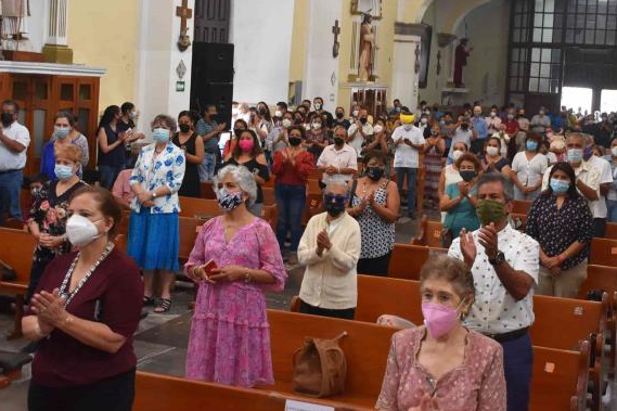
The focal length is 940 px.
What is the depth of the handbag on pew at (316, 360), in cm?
500.8
